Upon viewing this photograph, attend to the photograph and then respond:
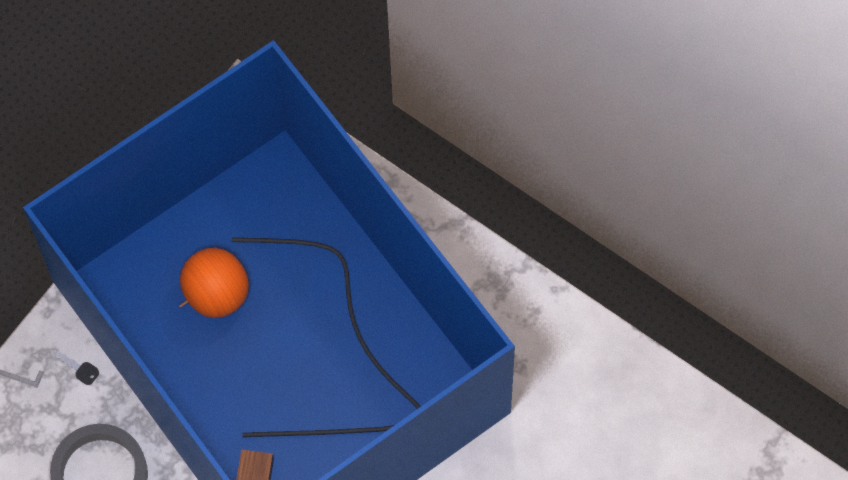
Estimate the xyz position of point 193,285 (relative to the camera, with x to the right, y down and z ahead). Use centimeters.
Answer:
(-23.6, 4.7, 287.4)

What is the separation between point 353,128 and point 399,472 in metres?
0.997

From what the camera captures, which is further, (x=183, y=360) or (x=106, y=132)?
(x=106, y=132)

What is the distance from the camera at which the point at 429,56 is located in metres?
3.494

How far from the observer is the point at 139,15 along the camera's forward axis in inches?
148.73

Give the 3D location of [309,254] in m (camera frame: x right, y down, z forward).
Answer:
(-0.120, 0.015, 2.953)

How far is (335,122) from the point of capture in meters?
2.770

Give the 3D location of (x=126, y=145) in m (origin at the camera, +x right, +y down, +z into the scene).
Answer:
(-0.293, -0.093, 2.768)

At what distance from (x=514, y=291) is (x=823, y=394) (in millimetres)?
777

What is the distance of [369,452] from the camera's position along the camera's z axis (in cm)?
266.2

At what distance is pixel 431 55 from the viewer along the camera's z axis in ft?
11.437

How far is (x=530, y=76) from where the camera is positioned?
3.332 metres

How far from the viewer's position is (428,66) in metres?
3.525

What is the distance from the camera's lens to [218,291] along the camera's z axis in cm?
287.0

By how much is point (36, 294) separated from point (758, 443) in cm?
114.6

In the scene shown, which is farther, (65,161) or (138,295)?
(65,161)

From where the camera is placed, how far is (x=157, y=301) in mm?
2937

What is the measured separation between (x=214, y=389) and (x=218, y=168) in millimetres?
240

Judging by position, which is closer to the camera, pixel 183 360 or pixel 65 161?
pixel 183 360

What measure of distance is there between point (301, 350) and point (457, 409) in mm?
242

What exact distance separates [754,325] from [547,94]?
436 millimetres
